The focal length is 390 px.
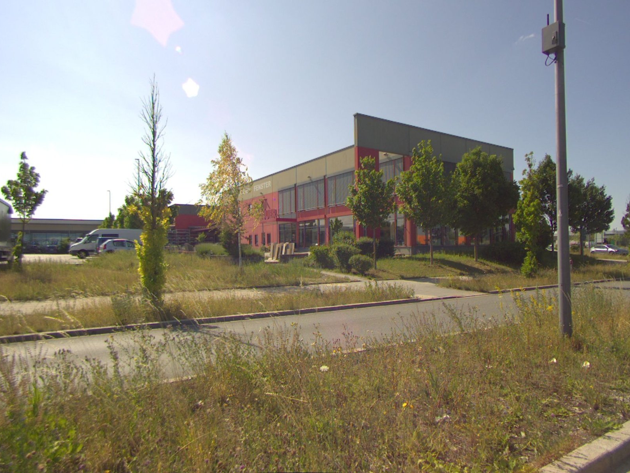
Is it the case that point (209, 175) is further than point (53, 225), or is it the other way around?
point (53, 225)

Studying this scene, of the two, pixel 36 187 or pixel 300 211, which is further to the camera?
pixel 300 211

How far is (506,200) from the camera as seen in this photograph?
87.8 ft

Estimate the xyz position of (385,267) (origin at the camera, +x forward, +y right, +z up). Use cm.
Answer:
(2285, 411, -174)

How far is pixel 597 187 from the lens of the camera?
40357 mm

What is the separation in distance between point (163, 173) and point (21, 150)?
11585mm

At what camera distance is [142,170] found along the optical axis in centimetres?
919

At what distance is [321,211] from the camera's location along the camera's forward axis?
46.2 meters

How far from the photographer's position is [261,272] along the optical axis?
18.1 metres

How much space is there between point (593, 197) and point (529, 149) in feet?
85.9

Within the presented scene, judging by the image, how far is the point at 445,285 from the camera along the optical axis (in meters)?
16.1

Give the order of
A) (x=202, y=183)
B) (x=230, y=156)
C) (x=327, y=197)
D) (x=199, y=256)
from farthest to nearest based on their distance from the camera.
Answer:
(x=327, y=197) → (x=199, y=256) → (x=230, y=156) → (x=202, y=183)

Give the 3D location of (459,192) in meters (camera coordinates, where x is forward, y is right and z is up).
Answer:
(27.77, 10.16, 2.94)

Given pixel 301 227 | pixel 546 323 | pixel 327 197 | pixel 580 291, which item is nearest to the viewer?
pixel 546 323

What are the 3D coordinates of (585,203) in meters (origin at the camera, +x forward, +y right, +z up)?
(39.60, 26.90, 3.09)

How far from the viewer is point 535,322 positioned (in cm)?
679

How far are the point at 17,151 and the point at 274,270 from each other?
12629mm

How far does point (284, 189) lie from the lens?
5356cm

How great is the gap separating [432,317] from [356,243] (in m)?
18.2

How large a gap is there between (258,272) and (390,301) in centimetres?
821

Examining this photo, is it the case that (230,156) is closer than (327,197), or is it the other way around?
(230,156)

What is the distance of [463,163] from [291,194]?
90.7 feet

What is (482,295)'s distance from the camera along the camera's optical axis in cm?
1312
